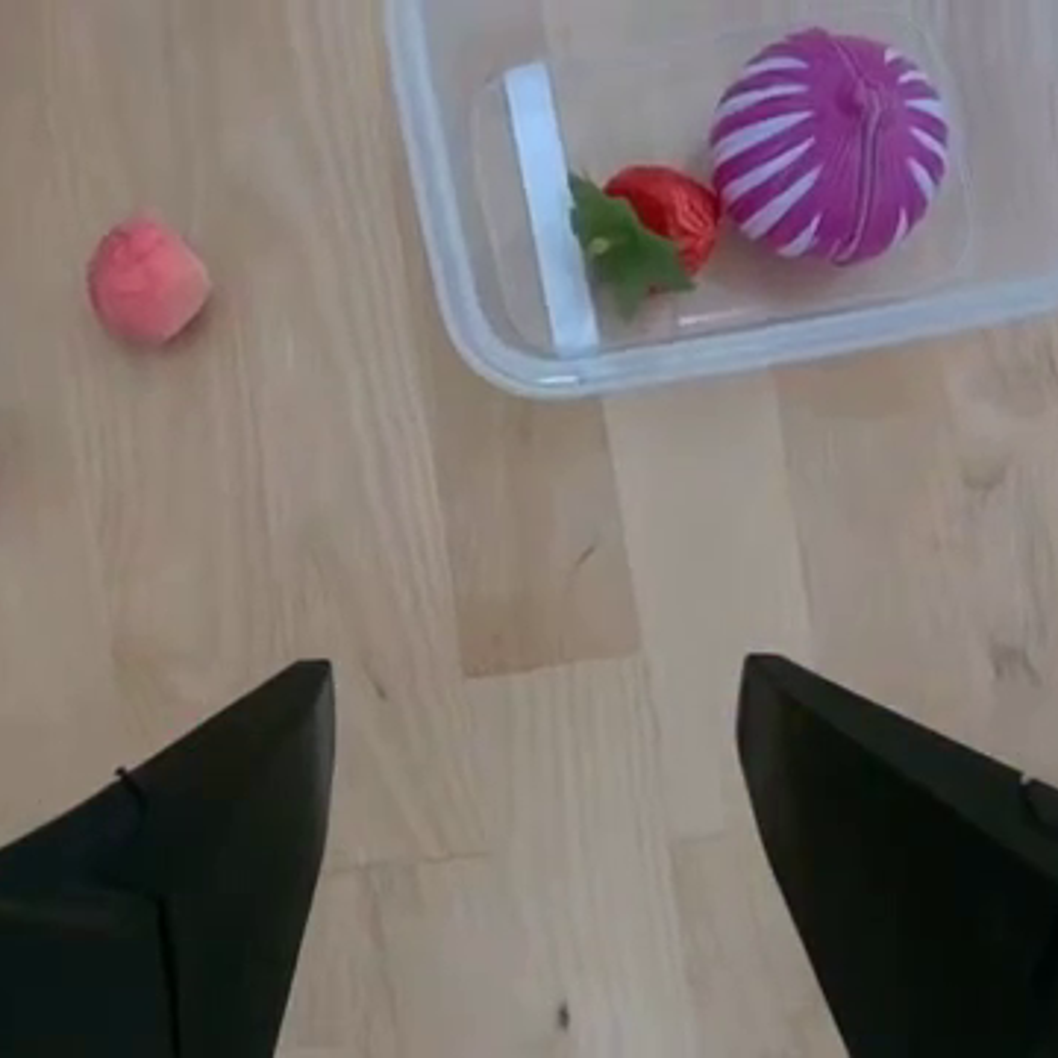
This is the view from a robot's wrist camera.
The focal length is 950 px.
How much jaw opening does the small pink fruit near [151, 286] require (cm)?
Approximately 3.0 centimeters.
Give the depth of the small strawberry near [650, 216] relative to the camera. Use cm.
23.3 centimeters, roughly.
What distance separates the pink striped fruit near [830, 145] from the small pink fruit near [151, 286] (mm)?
My estimate is 166 millimeters.
